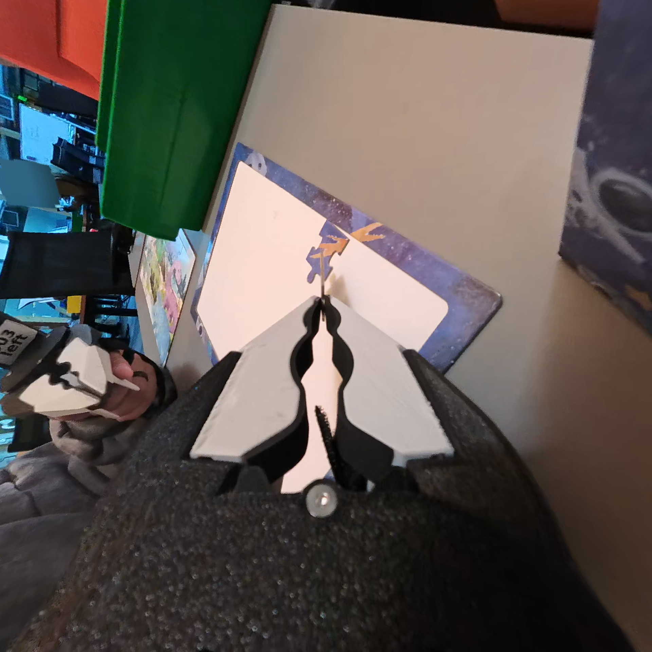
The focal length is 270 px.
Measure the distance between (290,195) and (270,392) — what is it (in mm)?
183

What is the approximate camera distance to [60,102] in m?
2.069

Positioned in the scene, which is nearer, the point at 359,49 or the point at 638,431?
the point at 638,431

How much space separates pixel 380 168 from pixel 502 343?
11.2 centimetres

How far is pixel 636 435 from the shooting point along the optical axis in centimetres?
8.1

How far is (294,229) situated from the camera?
0.209m

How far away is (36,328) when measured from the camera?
282 millimetres

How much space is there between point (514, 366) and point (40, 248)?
5.411 feet

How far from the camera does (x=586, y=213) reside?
2.43 inches

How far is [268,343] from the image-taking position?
0.099 m

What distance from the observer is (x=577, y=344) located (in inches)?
3.61

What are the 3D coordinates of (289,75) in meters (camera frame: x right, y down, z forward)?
(-0.029, -0.204, 0.222)

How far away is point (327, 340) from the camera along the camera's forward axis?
0.584 feet

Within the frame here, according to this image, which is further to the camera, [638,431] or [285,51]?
[285,51]

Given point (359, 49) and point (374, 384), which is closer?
point (374, 384)

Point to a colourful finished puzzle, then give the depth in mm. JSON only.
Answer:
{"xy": [165, 282], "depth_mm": 465}

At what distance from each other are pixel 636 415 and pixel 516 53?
137 millimetres

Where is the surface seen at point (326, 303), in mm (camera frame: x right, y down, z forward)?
(0, -10, 127)
